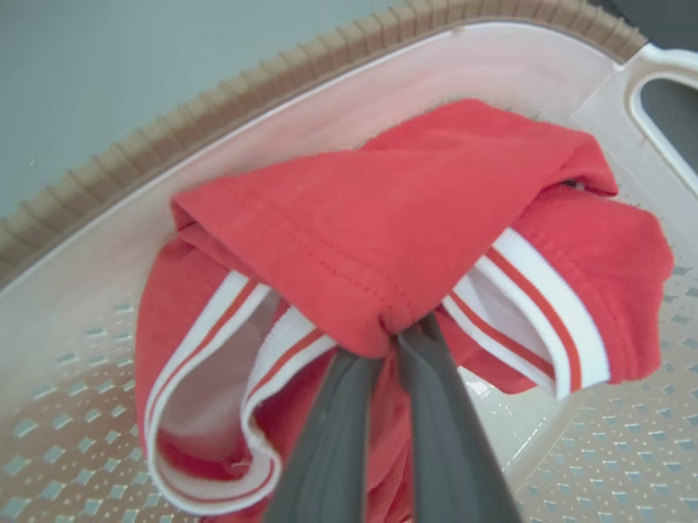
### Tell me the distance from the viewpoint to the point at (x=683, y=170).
around 12 centimeters

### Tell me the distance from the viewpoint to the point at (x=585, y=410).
around 19 centimeters

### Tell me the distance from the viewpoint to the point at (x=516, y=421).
around 21 centimeters

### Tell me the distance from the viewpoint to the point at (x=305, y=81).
around 12 centimeters

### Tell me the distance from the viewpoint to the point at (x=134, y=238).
around 13 centimeters

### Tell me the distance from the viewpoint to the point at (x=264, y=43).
around 28 centimeters

